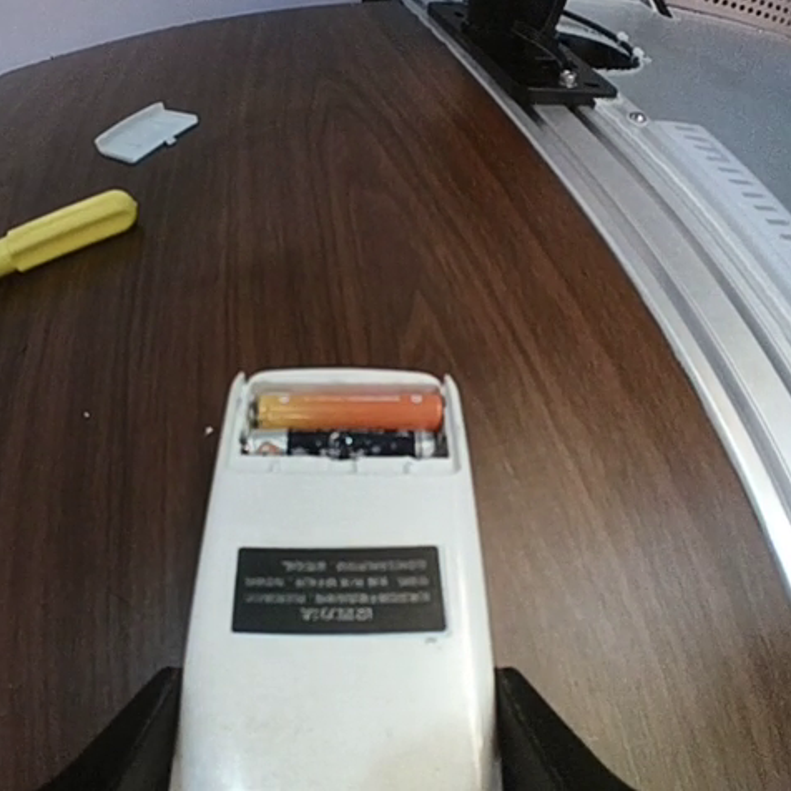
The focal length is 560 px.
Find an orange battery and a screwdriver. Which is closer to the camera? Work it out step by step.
Orange battery: pixel (328, 409), depth: about 12.5 cm
Screwdriver: pixel (88, 221), depth: about 20.6 cm
Depths: 12.5 < 20.6
Answer: orange battery
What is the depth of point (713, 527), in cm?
13.1
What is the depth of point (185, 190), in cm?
23.5
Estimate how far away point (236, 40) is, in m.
0.363
